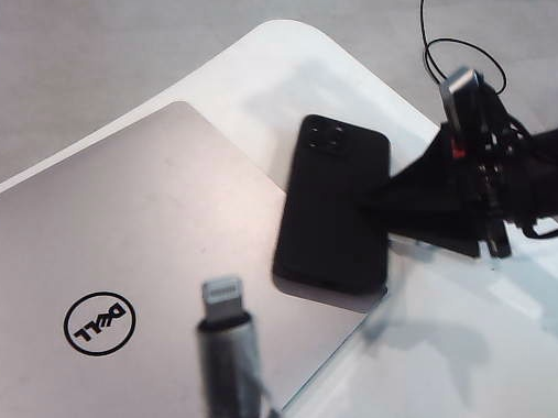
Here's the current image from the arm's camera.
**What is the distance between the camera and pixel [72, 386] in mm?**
279mm

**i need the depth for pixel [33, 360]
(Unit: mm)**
282mm

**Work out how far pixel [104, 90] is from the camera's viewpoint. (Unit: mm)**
1302mm

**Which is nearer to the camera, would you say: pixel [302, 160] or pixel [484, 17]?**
Pixel [302, 160]

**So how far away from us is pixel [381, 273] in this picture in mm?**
354mm

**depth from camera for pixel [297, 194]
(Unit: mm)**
377mm

